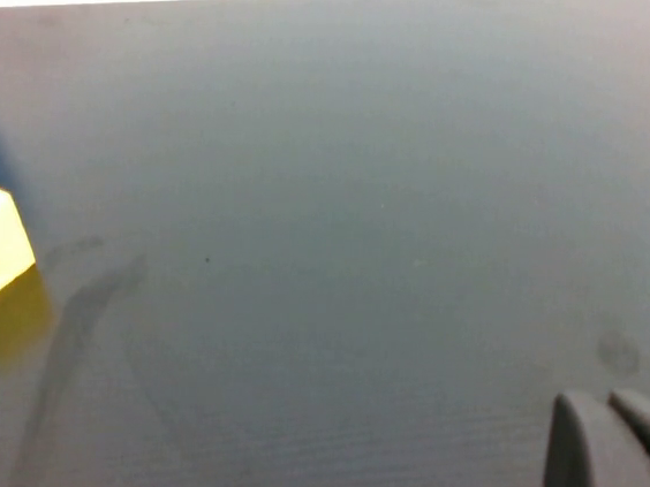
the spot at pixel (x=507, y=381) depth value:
9.5 inches
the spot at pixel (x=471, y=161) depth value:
14.1 inches
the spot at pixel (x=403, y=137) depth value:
14.8 inches
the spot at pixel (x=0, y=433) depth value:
8.8 inches
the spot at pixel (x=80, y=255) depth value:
11.6 inches
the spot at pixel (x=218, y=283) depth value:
11.1 inches
